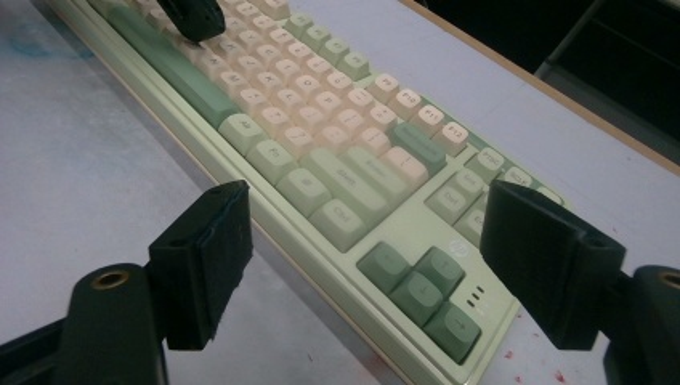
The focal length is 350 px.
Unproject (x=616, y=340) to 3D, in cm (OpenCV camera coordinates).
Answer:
(5.2, 2.8, 6.4)

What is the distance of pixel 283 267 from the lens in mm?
167

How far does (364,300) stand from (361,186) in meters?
0.056

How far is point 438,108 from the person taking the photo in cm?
24.5

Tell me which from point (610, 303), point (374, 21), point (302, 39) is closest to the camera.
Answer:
point (610, 303)

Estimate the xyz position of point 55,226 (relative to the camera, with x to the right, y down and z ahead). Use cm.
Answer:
(-12.2, 1.5, 14.9)

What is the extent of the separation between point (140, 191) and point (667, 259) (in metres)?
0.364

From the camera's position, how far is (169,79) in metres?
0.198

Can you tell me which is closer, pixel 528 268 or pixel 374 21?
pixel 528 268

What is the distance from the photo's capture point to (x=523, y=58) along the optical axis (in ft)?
4.992

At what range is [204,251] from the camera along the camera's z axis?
0.226 feet

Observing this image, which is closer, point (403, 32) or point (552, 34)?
point (403, 32)

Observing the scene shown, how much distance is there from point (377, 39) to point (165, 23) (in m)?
0.218

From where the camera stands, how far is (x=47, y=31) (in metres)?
0.228

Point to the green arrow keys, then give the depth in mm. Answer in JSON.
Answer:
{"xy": [420, 289], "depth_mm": 146}

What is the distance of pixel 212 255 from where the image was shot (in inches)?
2.88

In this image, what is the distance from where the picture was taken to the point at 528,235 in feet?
0.271
